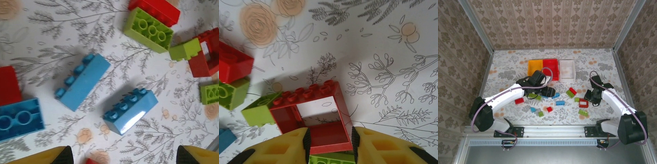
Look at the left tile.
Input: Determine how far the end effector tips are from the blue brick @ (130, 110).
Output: 11.4 cm
